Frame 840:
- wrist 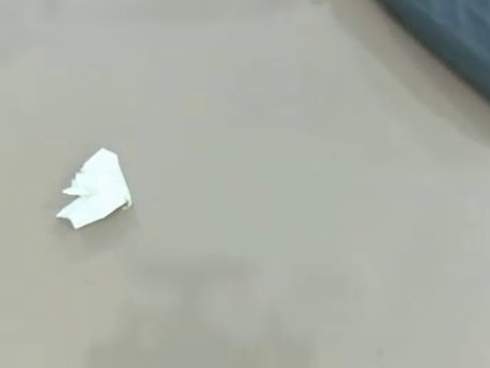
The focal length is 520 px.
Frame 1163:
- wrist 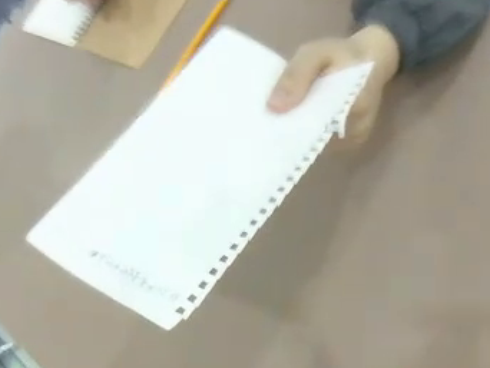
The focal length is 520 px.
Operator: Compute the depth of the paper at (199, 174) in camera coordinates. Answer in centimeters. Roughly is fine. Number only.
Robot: 31
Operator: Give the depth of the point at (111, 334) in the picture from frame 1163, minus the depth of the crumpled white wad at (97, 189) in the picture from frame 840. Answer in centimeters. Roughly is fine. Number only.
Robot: 13
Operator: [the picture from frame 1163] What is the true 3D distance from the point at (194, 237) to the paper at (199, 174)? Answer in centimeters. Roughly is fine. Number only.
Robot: 5
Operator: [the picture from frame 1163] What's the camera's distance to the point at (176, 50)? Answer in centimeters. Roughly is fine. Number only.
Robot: 61
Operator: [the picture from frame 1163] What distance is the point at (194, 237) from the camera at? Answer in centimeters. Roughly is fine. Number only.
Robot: 27
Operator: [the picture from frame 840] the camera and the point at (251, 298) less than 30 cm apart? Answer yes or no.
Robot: No.
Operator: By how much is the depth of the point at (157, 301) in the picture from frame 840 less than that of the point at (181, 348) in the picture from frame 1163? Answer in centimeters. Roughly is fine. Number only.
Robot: 11
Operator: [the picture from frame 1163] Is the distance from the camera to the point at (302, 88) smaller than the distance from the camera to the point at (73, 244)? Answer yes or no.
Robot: No.
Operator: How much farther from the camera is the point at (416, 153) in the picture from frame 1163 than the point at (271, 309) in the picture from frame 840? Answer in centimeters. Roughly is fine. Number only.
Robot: 8
